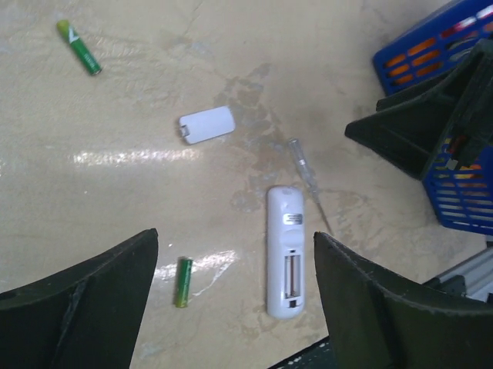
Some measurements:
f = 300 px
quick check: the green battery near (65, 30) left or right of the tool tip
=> Left.
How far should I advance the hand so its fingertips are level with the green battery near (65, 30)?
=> 167 mm.
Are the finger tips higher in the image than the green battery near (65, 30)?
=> No.
